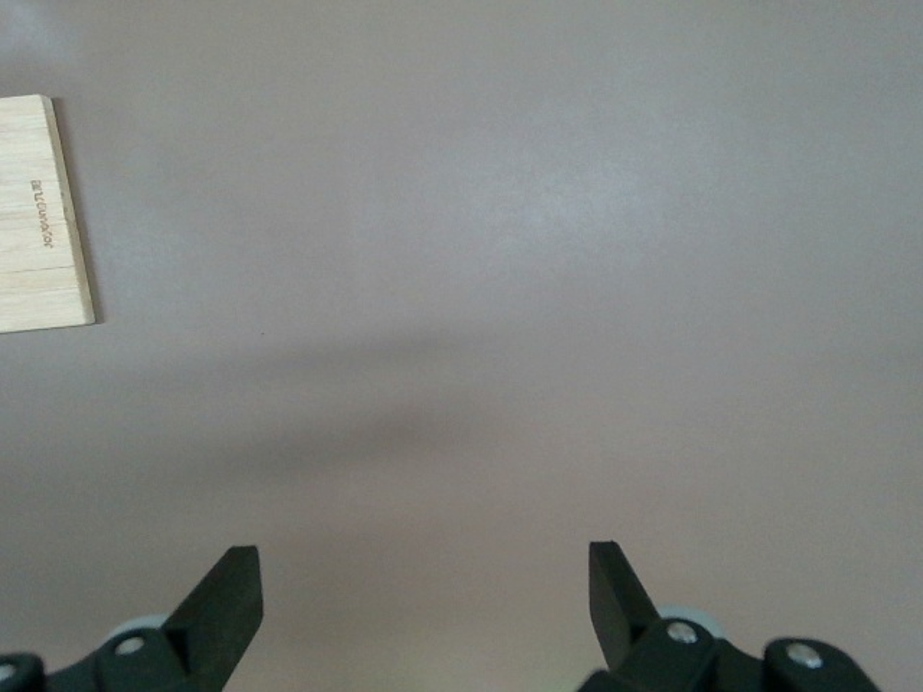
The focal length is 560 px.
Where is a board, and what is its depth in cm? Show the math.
Position in the image: (43, 273)
Edge pixels: (46, 97), (46, 327)
Apparent size = 327 - 97 = 230 px
True size ≈ 24.1 cm
Distance = focal length * true size / apparent size = 560 * 24.1 / 230 = 58.7 cm
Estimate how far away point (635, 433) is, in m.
0.62
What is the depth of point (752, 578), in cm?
64.6
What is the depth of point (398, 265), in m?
0.60
